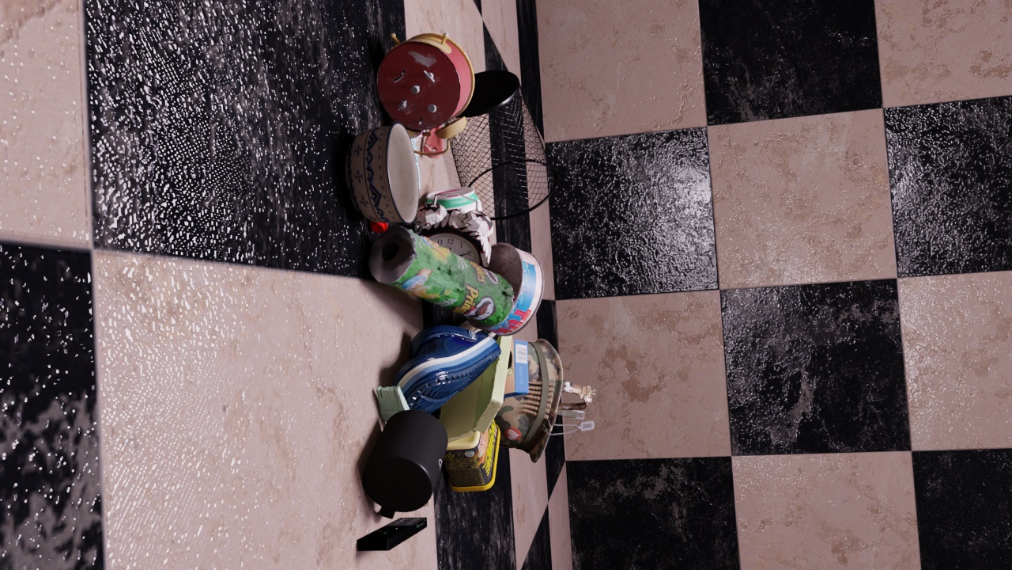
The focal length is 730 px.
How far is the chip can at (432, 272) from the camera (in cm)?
92.2
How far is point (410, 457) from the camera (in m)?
0.791
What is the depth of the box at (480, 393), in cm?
110.8
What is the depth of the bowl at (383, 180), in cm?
82.5
